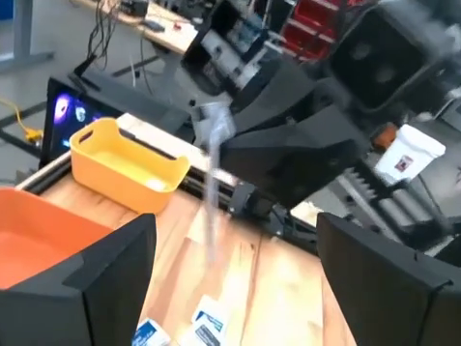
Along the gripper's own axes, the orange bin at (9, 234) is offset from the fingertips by 29.2 cm to the left, 17.0 cm down and 28.1 cm forward.
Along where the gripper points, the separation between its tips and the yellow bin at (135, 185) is 38.9 cm.
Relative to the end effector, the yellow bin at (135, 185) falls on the left.
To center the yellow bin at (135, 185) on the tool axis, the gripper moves 13.6 cm to the left and 13.9 cm down.
